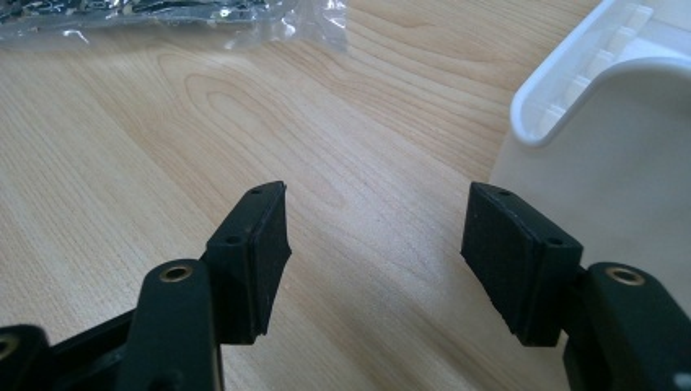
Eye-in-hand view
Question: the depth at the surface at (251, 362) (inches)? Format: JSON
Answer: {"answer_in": 4.8}

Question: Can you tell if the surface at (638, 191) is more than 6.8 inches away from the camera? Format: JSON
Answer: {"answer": false}

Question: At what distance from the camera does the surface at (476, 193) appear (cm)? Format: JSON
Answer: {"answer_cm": 9.5}

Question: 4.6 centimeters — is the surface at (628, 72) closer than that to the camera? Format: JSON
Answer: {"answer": false}

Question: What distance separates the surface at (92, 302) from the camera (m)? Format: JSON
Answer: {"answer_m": 0.135}

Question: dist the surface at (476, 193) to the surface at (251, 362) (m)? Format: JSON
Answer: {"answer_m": 0.094}

